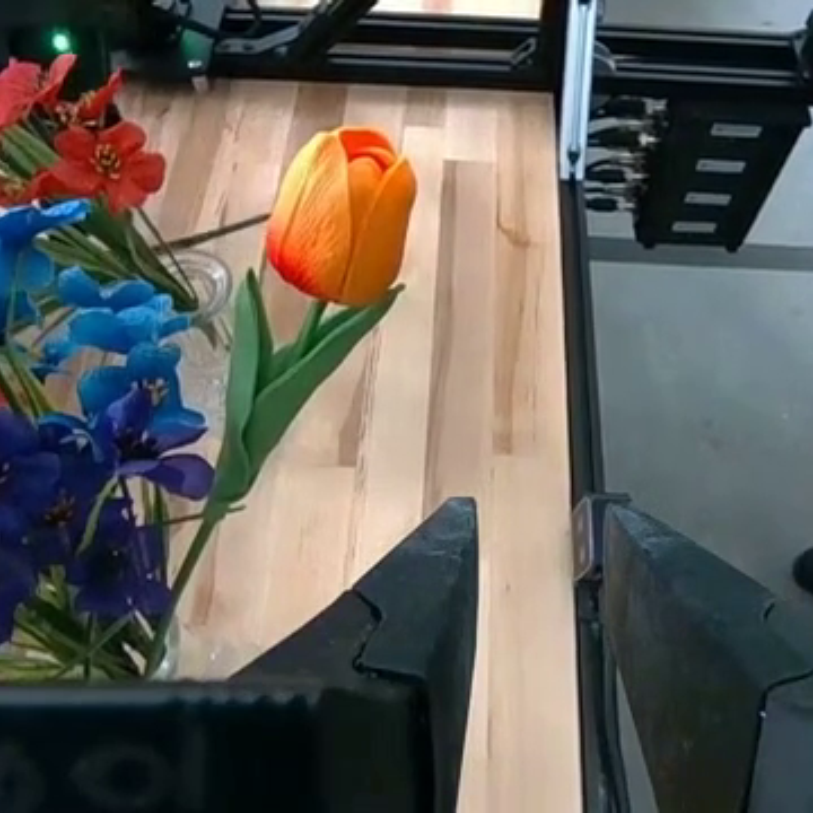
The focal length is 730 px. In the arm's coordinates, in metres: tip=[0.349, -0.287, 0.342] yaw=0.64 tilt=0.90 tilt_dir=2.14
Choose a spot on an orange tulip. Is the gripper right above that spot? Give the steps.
Orange tulip: at (351, 188)
Where the gripper would land: (456, 774)
Error right in the image: about -0.040 m
Error up in the image: about 0.092 m
Image right, in the arm's axes = (cos(yaw), sin(yaw)) = (cos(0.64), sin(0.64)) = (0.802, 0.597)
Image up, in the arm's axes = (-sin(yaw), cos(yaw)) = (-0.597, 0.802)
Move = error right * image right + error up * image up = -0.040 * (0.802, 0.597) + 0.092 * (-0.597, 0.802) = (-0.087, 0.050) m
Goal = tip + move = (0.349, -0.287) + (-0.087, 0.050) = (0.262, -0.237) m
Distance to move = sqrt((-0.087)^2 + 0.050^2) = 0.100 m
Lined up (within 0.02 m)? 0.100 >= 0.02, so no
